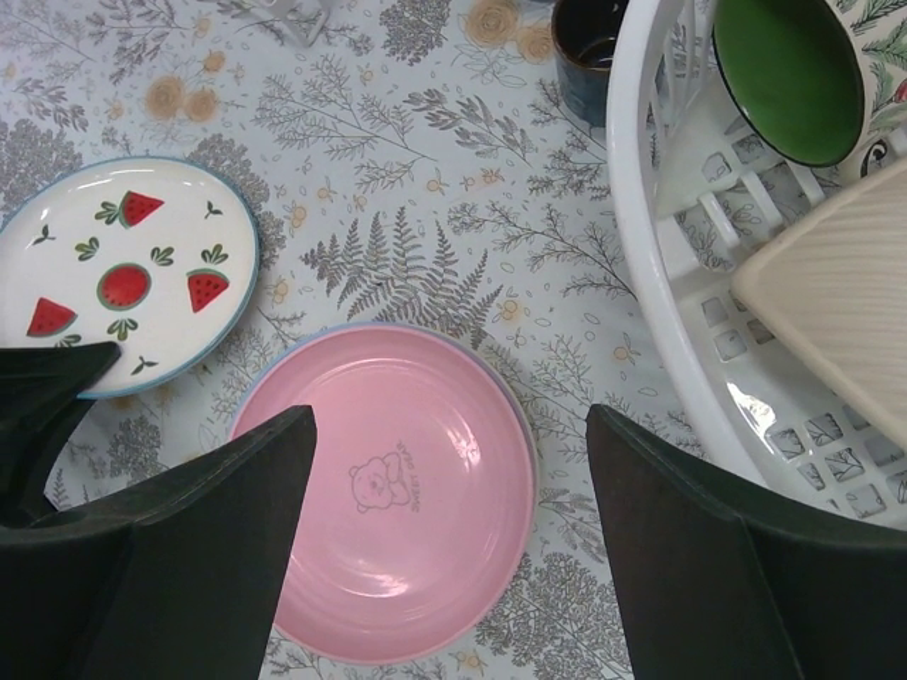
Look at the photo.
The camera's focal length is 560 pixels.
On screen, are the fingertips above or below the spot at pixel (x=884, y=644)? The fingertips appear above the spot at pixel (x=884, y=644) in the 2D image.
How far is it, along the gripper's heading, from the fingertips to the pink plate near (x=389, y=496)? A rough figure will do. Looking down the gripper's axis, the fingertips are behind the pink plate near (x=389, y=496) by 0.07 metres.
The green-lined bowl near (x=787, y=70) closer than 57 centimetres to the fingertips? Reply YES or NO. YES
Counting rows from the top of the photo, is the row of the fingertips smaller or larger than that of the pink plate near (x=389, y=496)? The row number is smaller for the fingertips.
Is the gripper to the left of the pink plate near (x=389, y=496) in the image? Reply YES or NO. NO
